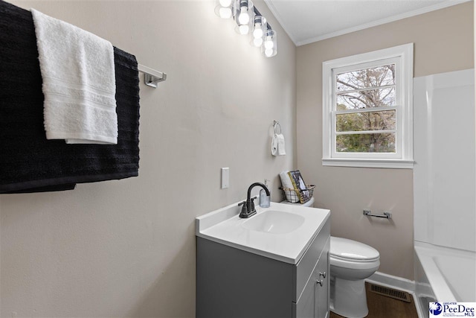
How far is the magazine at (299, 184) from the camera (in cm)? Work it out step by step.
Edges: (292, 170), (307, 201)
True span ≈ 31.5 cm
Span in pixels = √((307 − 292)² + (201 − 170)²) = 34 px
Focal length ≈ 220 px
Distance = focal length × true span ÷ span in pixels = 220 × 31.5 ÷ 34 = 203.8 cm
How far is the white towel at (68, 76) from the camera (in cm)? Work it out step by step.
Edges: (31, 9), (116, 143)
True span ≈ 38.6 cm
Span in pixels = √((116 − 31)² + (143 − 9)²) = 159 px
Distance = focal length × true span ÷ span in pixels = 220 × 38.6 ÷ 159 = 53.4 cm
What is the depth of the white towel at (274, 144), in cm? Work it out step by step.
Edges: (275, 133), (273, 156)
True span ≈ 18.8 cm
Span in pixels = √((275 − 273)² + (156 − 133)²) = 23 px
Distance = focal length × true span ÷ span in pixels = 220 × 18.8 ÷ 23 = 179.8 cm
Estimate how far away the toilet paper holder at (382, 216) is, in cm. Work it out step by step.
Edges: (362, 212), (391, 216)
True span ≈ 27.0 cm
Span in pixels = √((391 − 362)² + (216 − 212)²) = 29 px
Distance = focal length × true span ÷ span in pixels = 220 × 27.0 ÷ 29 = 204.8 cm
